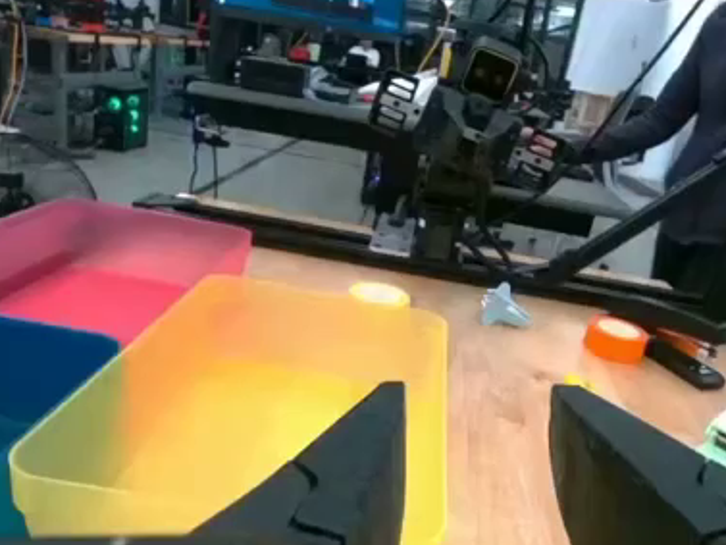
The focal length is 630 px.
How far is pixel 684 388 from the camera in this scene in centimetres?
57.0

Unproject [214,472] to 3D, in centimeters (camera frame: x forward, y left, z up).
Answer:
(37.0, 8.6, -11.8)

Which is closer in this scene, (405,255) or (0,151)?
(405,255)

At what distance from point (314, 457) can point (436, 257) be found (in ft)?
2.276

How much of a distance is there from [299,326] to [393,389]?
391 mm

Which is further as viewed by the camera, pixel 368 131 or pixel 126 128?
pixel 126 128

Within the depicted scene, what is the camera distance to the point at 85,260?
632 mm

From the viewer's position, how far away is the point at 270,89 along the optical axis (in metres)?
1.108

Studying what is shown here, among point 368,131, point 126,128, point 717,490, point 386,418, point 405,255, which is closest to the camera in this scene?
point 717,490

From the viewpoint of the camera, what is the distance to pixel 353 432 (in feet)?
0.276

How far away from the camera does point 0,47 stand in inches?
152.30

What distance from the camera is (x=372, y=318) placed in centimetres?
47.8

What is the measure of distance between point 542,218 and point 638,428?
101.3 centimetres

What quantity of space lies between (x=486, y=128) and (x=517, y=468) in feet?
1.030

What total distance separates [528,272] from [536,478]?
1.286 feet

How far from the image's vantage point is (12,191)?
239.4 centimetres

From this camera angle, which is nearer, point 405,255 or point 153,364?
point 153,364

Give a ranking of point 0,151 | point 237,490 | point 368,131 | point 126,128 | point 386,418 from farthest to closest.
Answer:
point 126,128 → point 0,151 → point 368,131 → point 237,490 → point 386,418

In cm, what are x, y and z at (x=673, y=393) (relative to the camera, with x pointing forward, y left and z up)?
(55.3, -28.8, -11.3)

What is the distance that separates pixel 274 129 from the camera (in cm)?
111.2

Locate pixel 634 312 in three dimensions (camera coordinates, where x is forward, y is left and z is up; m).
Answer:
(0.704, -0.318, -0.047)

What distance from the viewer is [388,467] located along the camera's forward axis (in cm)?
8.0

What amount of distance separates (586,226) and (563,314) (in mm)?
409
